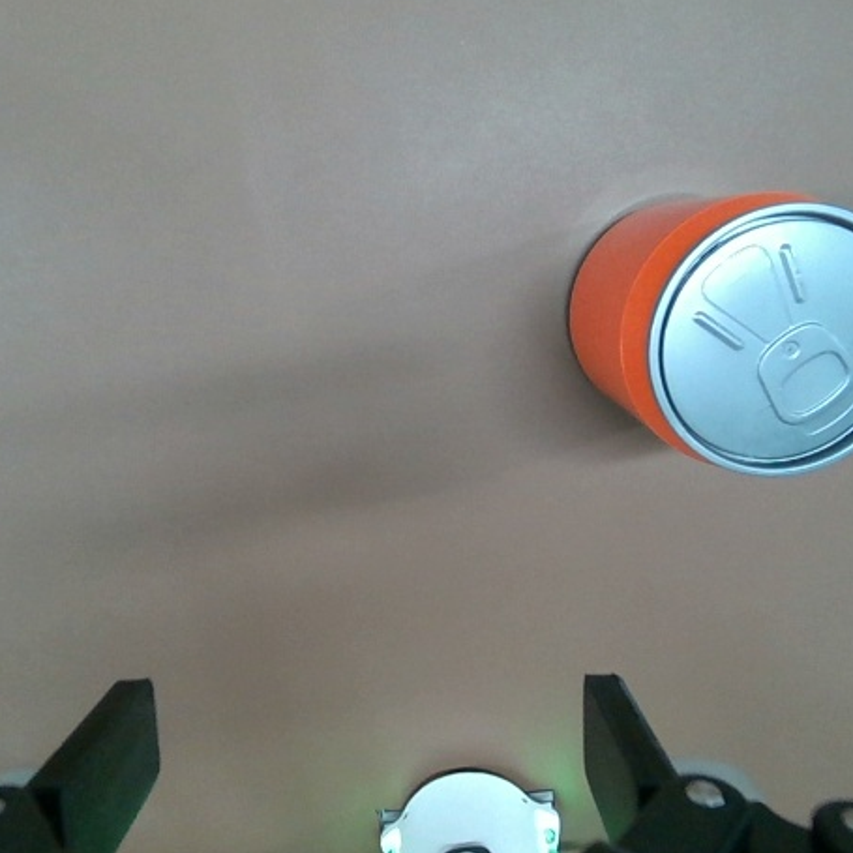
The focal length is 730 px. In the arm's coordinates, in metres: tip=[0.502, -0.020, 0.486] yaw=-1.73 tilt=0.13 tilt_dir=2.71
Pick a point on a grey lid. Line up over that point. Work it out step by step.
Grey lid: pixel (792, 321)
Spot straight below the gripper: (420, 356)
Offset right in the picture: about 0.224 m
Offset up in the picture: about 0.050 m
Picture right, in the arm's axes = (cos(yaw), sin(yaw)) = (cos(-1.73), sin(-1.73)) = (-0.159, -0.987)
Picture up, in the arm's axes = (-sin(yaw), cos(yaw)) = (0.987, -0.159)
Move = offset right * picture right + offset up * picture up = 0.224 * (-0.159, -0.987) + 0.050 * (0.987, -0.159) = (0.014, -0.229) m
Goal = tip + move = (0.502, -0.020) + (0.014, -0.229) = (0.516, -0.249) m
Length of the move = sqrt(0.014^2 + (-0.229)^2) = 0.229 m
Already lined up (within 0.02 m)? 0.229 >= 0.02, so no
